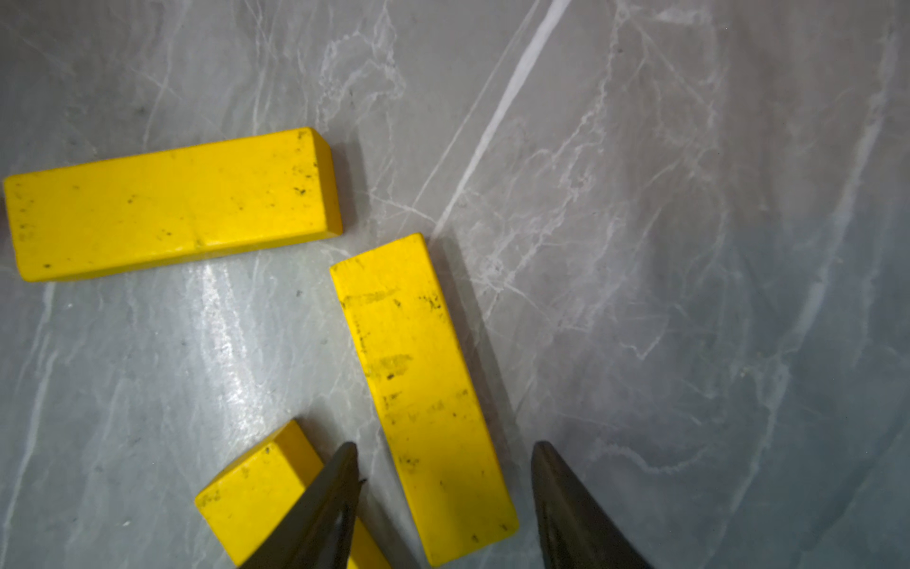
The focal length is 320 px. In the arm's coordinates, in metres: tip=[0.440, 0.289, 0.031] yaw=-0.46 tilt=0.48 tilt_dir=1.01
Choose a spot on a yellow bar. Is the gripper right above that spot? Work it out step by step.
Yellow bar: pixel (251, 494)
Spot straight below the gripper: (447, 457)
Error right in the image ≈ -0.058 m
Error up in the image ≈ -0.010 m
Image right, in the arm's axes = (cos(yaw), sin(yaw)) = (cos(-0.46), sin(-0.46)) = (0.896, -0.444)
Image up, in the arm's axes = (-sin(yaw), cos(yaw)) = (0.444, 0.896)
Move = error right · image right + error up · image up = -0.058 · (0.896, -0.444) + (-0.010) · (0.444, 0.896) = (-0.056, 0.017) m
New position = tip + move = (0.440, 0.289) + (-0.056, 0.017) = (0.384, 0.306) m
Distance to move = √((-0.056)² + 0.017²) = 0.059 m
Lined up (within 0.02 m)? 0.059 ≥ 0.02, so no
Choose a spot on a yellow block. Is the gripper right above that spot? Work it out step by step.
Yellow block: pixel (235, 196)
Spot straight below the gripper: (447, 457)
Error right in the image ≈ -0.063 m
Error up in the image ≈ 0.073 m
Image right, in the arm's axes = (cos(yaw), sin(yaw)) = (cos(-0.46), sin(-0.46)) = (0.896, -0.444)
Image up, in the arm's axes = (-sin(yaw), cos(yaw)) = (0.444, 0.896)
Move = error right · image right + error up · image up = -0.063 · (0.896, -0.444) + 0.073 · (0.444, 0.896) = (-0.024, 0.093) m
New position = tip + move = (0.440, 0.289) + (-0.024, 0.093) = (0.416, 0.382) m
Distance to move = √((-0.024)² + 0.093²) = 0.096 m
Lined up (within 0.02 m)? 0.096 ≥ 0.02, so no
